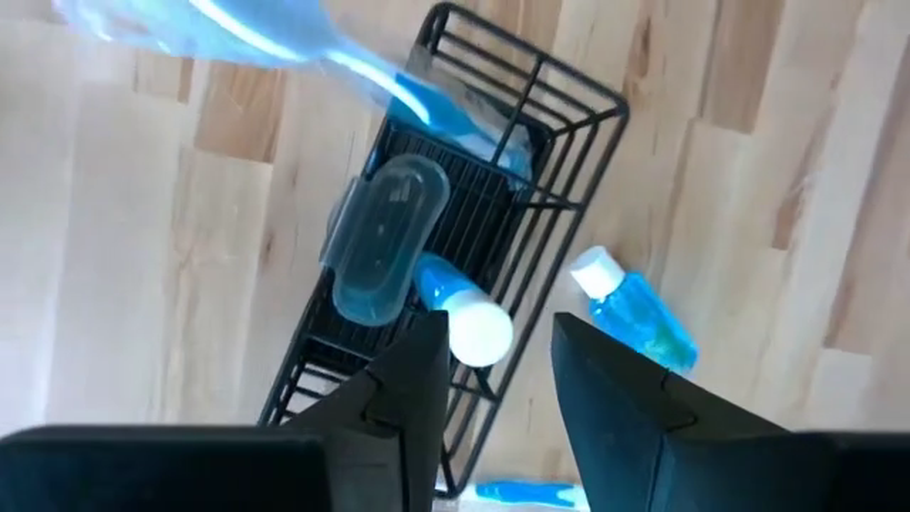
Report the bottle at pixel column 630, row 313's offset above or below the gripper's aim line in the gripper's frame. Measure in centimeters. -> down by 6.0 cm
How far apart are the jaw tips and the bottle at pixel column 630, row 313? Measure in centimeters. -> 17.0 cm
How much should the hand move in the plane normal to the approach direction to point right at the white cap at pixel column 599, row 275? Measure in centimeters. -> right by 6.6 cm, down by 3.8 cm
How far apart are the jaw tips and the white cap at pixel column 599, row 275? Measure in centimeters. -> 15.6 cm
